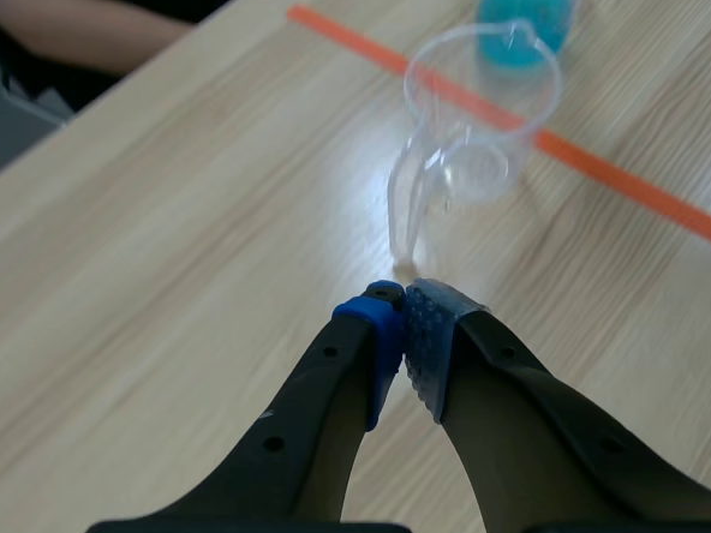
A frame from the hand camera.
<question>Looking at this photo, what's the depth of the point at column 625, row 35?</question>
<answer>0.415 m</answer>
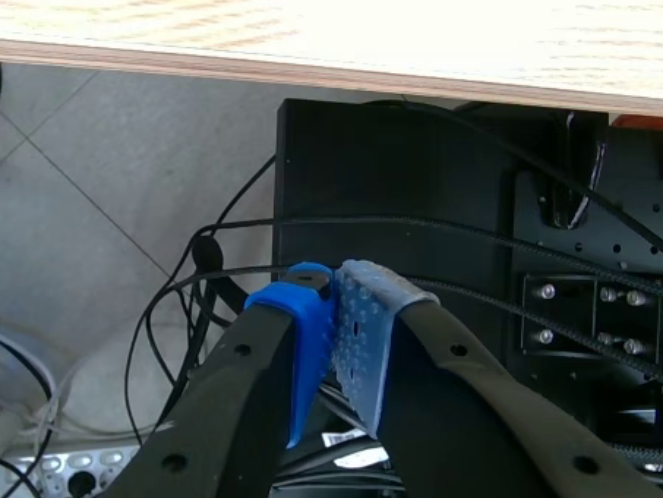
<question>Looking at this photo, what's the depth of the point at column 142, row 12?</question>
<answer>0.129 m</answer>
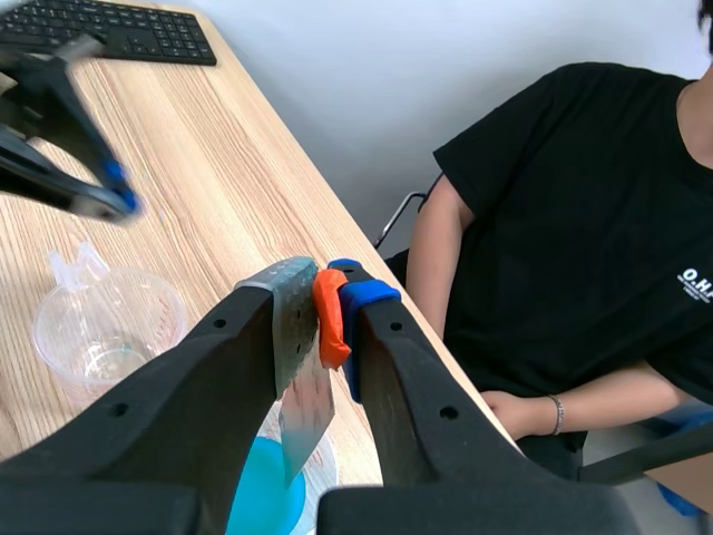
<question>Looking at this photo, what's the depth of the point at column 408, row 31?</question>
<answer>0.740 m</answer>
